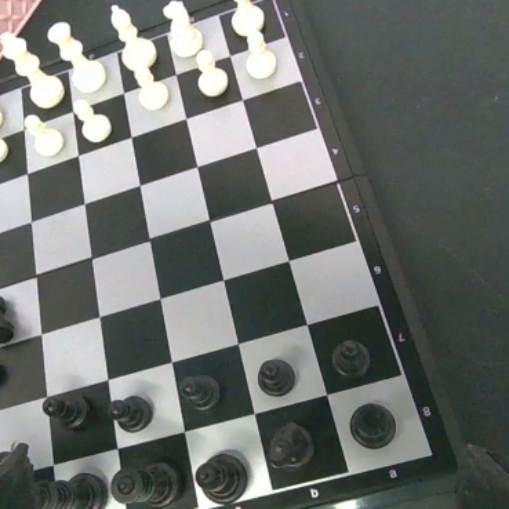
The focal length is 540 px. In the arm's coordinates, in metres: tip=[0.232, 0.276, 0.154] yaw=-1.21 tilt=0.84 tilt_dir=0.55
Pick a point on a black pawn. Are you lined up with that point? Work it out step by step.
Black pawn: pixel (277, 377)
Where the gripper would land, going straight down: (312, 489)
Gap right in the picture ≈ -0.010 m
Gap up in the picture ≈ 0.043 m
Picture right, in the arm's axes = (cos(yaw), sin(yaw)) = (cos(-1.21), sin(-1.21)) = (0.353, -0.936)
Picture up, in the arm's axes = (-sin(yaw), cos(yaw)) = (0.936, 0.353)
Move = gap right × picture right + gap up × picture up = -0.010 × (0.353, -0.936) + 0.043 × (0.936, 0.353) = (0.037, 0.025) m
New position = tip + move = (0.232, 0.276) + (0.037, 0.025) = (0.269, 0.301) m
Distance to move = √(0.037² + 0.025²) = 0.045 m
Lined up (within 0.02 m)? 0.045 ≥ 0.02, so no
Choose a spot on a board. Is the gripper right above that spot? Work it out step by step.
Board: pixel (210, 242)
Where the gripper would land, going straight down: (312, 489)
Gap right in the picture ≈ -0.043 m
Gap up in the picture ≈ 0.113 m
Picture right, in the arm's axes = (cos(yaw), sin(yaw)) = (cos(-1.21), sin(-1.21)) = (0.353, -0.936)
Picture up, in the arm's axes = (-sin(yaw), cos(yaw)) = (0.936, 0.353)
Move = gap right × picture right + gap up × picture up = -0.043 × (0.353, -0.936) + 0.113 × (0.936, 0.353) = (0.091, 0.080) m
New position = tip + move = (0.232, 0.276) + (0.091, 0.080) = (0.323, 0.356) m
Distance to move = √(0.091² + 0.080²) = 0.121 m
Lined up (within 0.02 m)? 0.121 ≥ 0.02, so no
